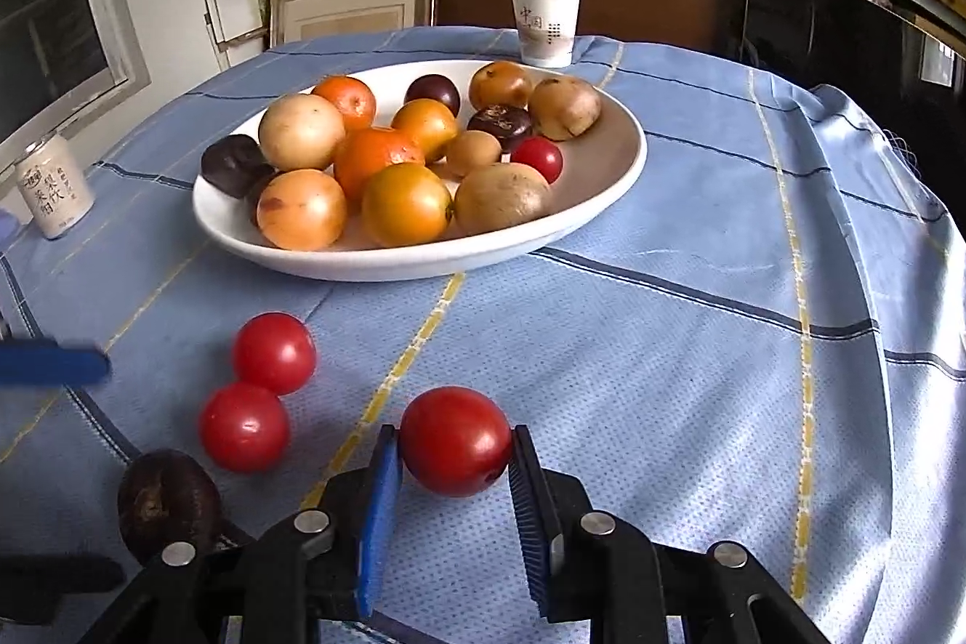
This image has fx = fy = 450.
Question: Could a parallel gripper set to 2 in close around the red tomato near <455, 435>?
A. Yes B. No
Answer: A

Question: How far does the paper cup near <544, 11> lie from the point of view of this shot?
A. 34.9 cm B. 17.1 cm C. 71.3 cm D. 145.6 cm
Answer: A

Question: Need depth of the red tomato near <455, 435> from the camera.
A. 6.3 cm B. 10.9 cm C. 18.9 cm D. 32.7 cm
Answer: B

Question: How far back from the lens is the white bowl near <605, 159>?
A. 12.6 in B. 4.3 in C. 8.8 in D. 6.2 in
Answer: C

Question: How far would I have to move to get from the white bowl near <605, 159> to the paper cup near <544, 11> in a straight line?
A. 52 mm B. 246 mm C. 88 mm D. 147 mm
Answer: B

